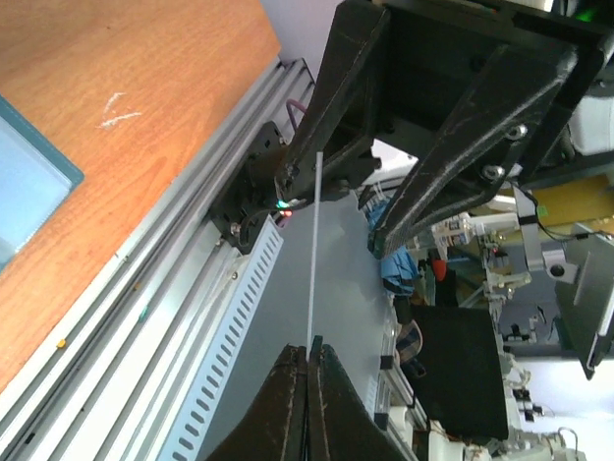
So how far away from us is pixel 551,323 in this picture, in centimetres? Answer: approximately 336.2 cm
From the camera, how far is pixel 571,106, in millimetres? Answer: approximately 144 mm
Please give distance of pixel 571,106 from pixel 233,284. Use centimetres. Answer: approximately 33.1 cm
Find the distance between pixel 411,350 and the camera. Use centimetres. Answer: approximately 134.8 cm
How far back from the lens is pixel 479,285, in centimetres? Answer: approximately 366.2 cm
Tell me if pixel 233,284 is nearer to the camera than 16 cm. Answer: nope
